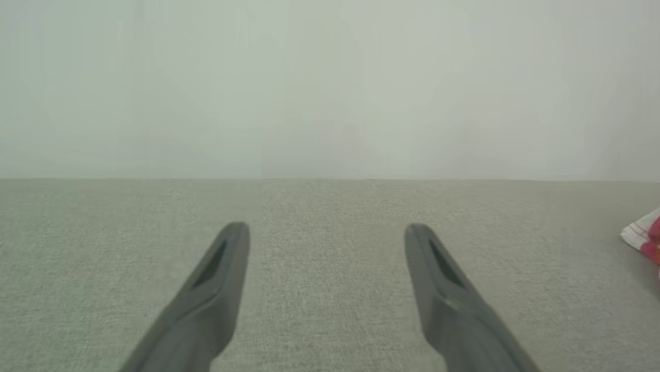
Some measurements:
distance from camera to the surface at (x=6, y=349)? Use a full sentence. By my estimate, the surface at (x=6, y=349) is 0.166 m from the camera.
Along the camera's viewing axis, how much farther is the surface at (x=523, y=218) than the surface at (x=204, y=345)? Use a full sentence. With the surface at (x=204, y=345) set to zero depth, the surface at (x=523, y=218) sits at 0.293 m.
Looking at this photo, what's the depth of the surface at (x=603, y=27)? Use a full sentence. From the viewpoint of this photo, the surface at (x=603, y=27) is 0.603 m away.
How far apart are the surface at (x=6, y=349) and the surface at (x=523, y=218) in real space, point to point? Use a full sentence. The real-world distance between the surface at (x=6, y=349) and the surface at (x=523, y=218) is approximately 0.389 m.
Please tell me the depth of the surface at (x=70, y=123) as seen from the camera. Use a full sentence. The depth of the surface at (x=70, y=123) is 0.463 m.
